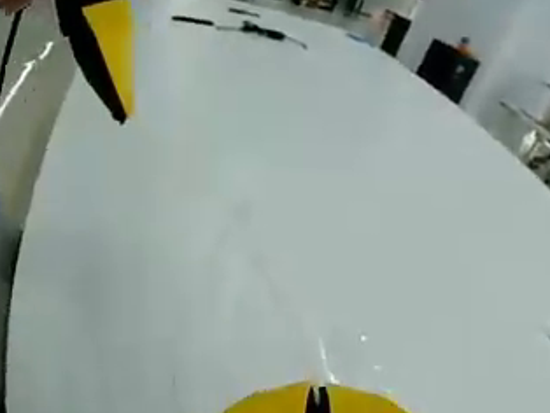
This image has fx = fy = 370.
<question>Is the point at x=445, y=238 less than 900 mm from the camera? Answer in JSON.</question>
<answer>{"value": true}</answer>
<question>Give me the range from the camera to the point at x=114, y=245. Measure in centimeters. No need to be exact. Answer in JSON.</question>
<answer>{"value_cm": 30}</answer>
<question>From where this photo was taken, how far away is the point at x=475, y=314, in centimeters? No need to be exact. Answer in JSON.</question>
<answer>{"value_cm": 37}</answer>
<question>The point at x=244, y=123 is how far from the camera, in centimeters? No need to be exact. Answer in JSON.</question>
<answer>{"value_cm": 55}</answer>
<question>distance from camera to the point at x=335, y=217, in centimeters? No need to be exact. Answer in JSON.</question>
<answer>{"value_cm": 43}</answer>
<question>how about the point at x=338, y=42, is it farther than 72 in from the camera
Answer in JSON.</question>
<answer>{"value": false}</answer>
